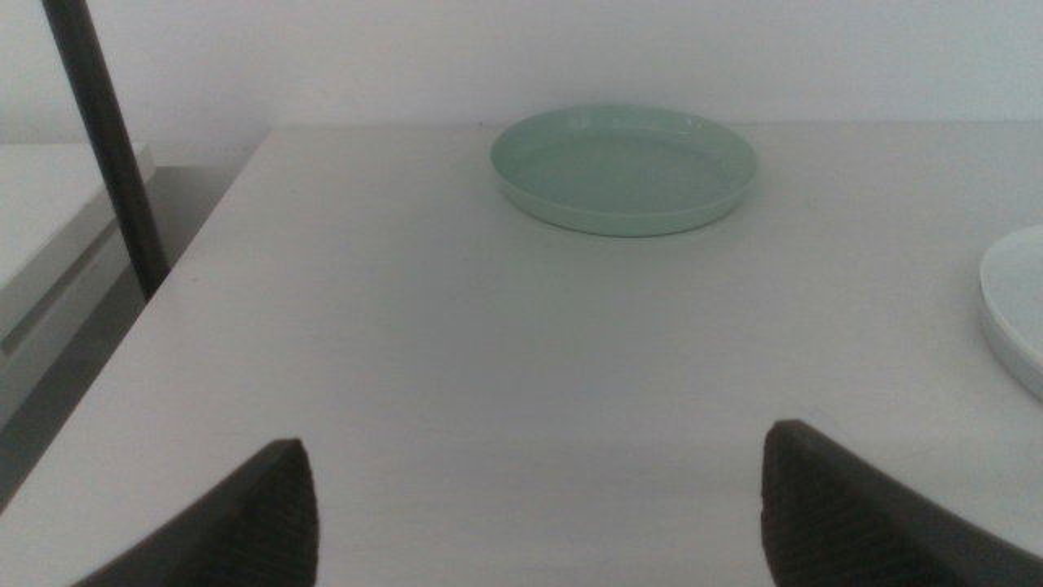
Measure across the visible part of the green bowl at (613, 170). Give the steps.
Real size ≈ 18.1 cm
Edge pixels: (496, 171), (755, 171)
Apparent size = 755 - 496 = 259 px
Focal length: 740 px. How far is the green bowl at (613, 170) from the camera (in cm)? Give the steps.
Distance from the camera = focal length · real size / apparent size = 740 · 18.1 / 259 = 51.7 cm
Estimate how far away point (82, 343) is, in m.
0.506
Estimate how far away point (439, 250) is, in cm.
45.7
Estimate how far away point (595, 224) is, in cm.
46.4
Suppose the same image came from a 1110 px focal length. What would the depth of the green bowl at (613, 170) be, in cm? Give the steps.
Distance from the camera = focal length · real size / apparent size = 1110 · 18.1 / 259 = 77.6 cm
